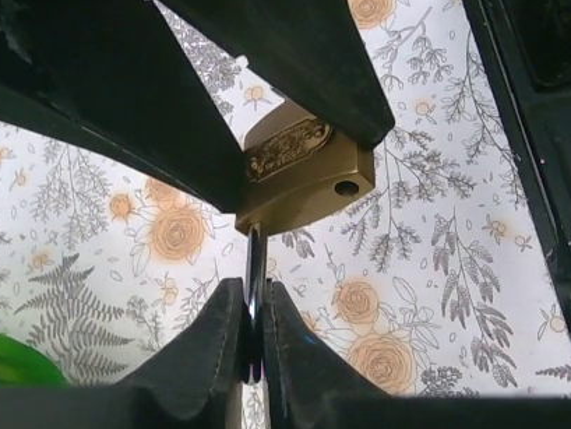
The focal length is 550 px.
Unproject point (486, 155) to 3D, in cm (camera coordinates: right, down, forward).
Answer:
(12.8, -3.7, 35.6)

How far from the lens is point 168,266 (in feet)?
1.30

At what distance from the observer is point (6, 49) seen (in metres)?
0.10

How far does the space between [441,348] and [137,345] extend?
0.677ft

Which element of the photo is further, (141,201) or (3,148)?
(3,148)

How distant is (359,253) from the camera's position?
360 mm

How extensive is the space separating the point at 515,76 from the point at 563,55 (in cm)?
3.0

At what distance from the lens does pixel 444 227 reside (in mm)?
350

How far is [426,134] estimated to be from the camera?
0.37m

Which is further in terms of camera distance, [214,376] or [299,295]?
[299,295]

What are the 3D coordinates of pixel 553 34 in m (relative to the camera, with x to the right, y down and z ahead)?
(0.174, -0.117, 0.365)

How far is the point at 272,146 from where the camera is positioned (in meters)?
0.13

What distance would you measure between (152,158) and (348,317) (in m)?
0.25

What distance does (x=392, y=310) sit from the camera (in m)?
0.34

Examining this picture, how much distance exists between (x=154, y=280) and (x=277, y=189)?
289 millimetres

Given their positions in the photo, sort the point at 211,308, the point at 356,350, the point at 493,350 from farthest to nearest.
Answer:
1. the point at 356,350
2. the point at 493,350
3. the point at 211,308

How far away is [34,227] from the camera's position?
17.30 inches

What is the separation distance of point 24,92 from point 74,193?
0.36 m

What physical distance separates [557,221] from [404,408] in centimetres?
33.9

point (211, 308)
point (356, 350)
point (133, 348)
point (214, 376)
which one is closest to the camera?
point (214, 376)

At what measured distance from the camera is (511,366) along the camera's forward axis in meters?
0.32

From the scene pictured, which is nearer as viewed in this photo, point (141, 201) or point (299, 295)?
point (299, 295)

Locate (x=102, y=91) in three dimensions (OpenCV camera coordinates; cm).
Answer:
(-3.7, -2.5, 11.1)
